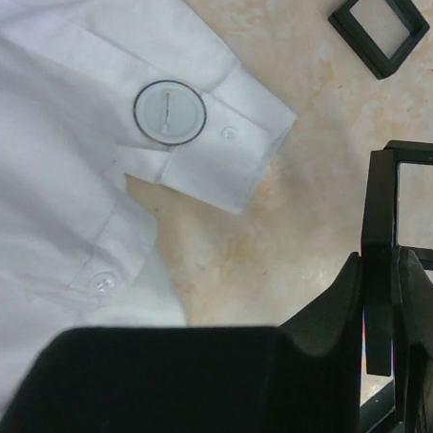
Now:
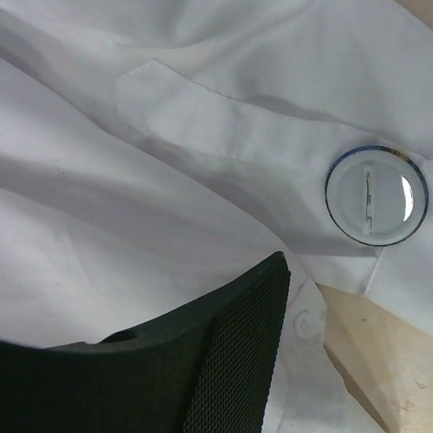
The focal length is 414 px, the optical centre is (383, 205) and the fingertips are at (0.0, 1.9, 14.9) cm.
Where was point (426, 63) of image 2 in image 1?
[204, 39]
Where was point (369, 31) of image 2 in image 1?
[173, 14]
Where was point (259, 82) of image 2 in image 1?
[100, 23]
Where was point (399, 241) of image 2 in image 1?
[186, 141]
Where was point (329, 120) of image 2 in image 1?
[142, 60]
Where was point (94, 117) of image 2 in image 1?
out of view
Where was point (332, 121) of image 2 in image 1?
[144, 61]
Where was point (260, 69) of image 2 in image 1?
[102, 15]
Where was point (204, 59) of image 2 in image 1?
[59, 0]
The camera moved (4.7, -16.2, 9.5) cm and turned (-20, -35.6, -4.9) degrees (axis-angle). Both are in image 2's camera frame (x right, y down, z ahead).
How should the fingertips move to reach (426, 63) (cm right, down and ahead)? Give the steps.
Match in image 1: (204, 39)
Lens distortion: small
Without the rotation = (204, 39) rotated by (20, 35.6, 4.9) degrees = (490, -156)
Parallax in y = -156 - 63 = -219 px
Pixels from centre = -156 - 205 = -361 px
Depth = (focal length · move down - pixels from centre · move ahead) / parallax = (414 · (-16.2) - (-361) · 9.5) / (-219) = (-6706.8 - (-3429.5)) / (-219) = -3277.3 / (-219) = 15.0 cm
Right of the camera = (x - centre x) · depth / focal length = (426 - 383) · 15.0 / 414 = 1.6 cm
Down from the camera = (y - centre y) · depth / focal length = (63 - 205) · 15.0 / 414 = -5.1 cm
From the fingertips = (right, down, depth) - fingertips = (1.6, -5.1, 15.0) - (0.0, 1.9, 14.9) = (1.6, -7.0, 0.1) cm
Between the fingers? no
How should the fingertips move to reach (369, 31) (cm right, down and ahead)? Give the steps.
Match in image 1: (173, 14)
Lens distortion: small
Without the rotation = (173, 14) rotated by (20, 35.6, 4.9) degrees = (458, -181)
Parallax in y = -181 - 31 = -212 px
Pixels from centre = -181 - 205 = -386 px
Depth = (focal length · move down - pixels from centre · move ahead) / parallax = (414 · (-16.2) - (-386) · 9.5) / (-212) = (-6706.8 - (-3667)) / (-212) = -3039.8 / (-212) = 14.3 cm
Right of the camera = (x - centre x) · depth / focal length = (369 - 383) · 14.3 / 414 = -0.5 cm
Down from the camera = (y - centre y) · depth / focal length = (31 - 205) · 14.3 / 414 = -6.0 cm
From the fingertips = (right, down, depth) - fingertips = (-0.5, -6.0, 14.3) - (0.0, 1.9, 14.9) = (-0.5, -7.9, -0.6) cm
Between the fingers? no
